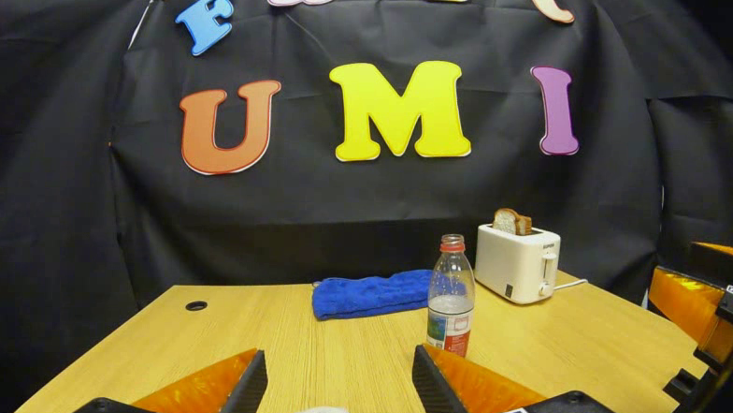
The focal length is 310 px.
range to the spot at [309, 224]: 706 mm
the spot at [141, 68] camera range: 689 mm
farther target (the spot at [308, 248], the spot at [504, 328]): The spot at [308, 248]
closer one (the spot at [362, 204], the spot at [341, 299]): The spot at [341, 299]
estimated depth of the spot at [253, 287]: 706 mm
